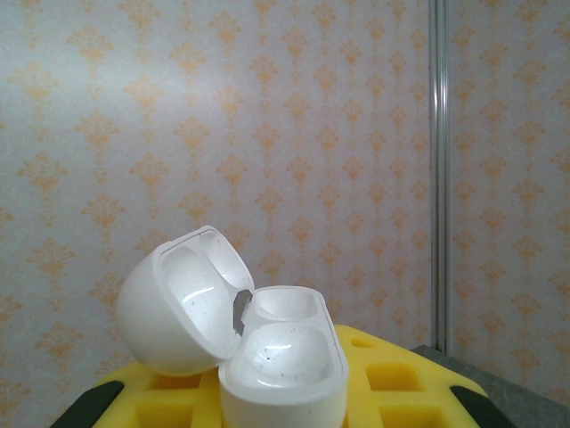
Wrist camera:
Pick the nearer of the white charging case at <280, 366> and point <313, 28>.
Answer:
The white charging case at <280, 366>
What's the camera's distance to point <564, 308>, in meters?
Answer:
Approx. 0.696 m
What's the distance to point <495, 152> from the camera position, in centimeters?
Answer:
Approx. 78.7 cm
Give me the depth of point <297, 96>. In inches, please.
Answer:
Approx. 27.3 in
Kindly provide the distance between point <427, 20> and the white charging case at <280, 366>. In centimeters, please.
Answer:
Approx. 102.4 cm
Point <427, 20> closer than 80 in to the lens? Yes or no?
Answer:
Yes
